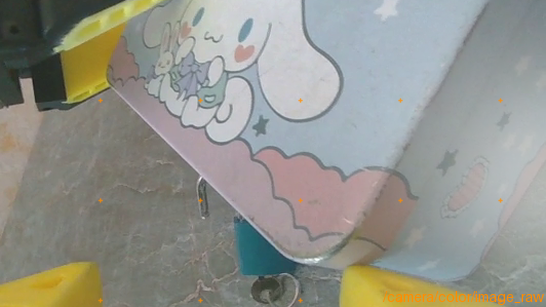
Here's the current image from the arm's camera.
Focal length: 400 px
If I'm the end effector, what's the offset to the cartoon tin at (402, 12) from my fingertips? right: 38 mm, up: 58 mm, forward: 19 mm
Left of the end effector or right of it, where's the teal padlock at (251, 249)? right
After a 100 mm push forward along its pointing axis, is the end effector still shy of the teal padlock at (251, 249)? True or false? false
